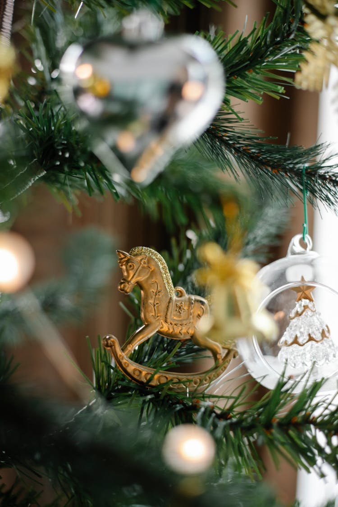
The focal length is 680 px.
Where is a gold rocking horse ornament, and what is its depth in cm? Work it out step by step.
Position in the image: (162, 321)
Endpoints: (133, 248), (189, 385)
Apparent size = sqrt((189 - 133)^2 + (385 - 248)^2) = 148 px
Physical size ≈ 8.3 cm
Depth = focal length * physical size / apparent size = 680 * 8.3 / 148 = 38.1 cm
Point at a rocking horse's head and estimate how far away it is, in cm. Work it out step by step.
Position in the image: (131, 270)
Endpoints: (127, 293), (134, 255)
Apparent size = sqrt((134 - 127)^2 + (293 - 255)^2) = 39 px
Physical size ≈ 2.1 cm
Depth = focal length * physical size / apparent size = 680 * 2.1 / 39 = 36.6 cm
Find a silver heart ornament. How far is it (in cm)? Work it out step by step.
Position in the image: (142, 98)
Endpoints: (78, 111), (224, 84)
Apparent size = sqrt((224 - 78)^2 + (111 - 84)^2) = 148 px
Physical size ≈ 6.7 cm
Depth = focal length * physical size / apparent size = 680 * 6.7 / 148 = 30.8 cm
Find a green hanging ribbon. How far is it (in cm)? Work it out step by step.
Position in the image: (304, 204)
Endpoints: (304, 166), (304, 242)
Apparent size = 242 - 166 = 76 px
Physical size ≈ 4.6 cm
Depth = focal length * physical size / apparent size = 680 * 4.6 / 76 = 41.2 cm
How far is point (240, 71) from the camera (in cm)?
36.5
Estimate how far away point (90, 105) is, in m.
0.31
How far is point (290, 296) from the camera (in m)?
0.40
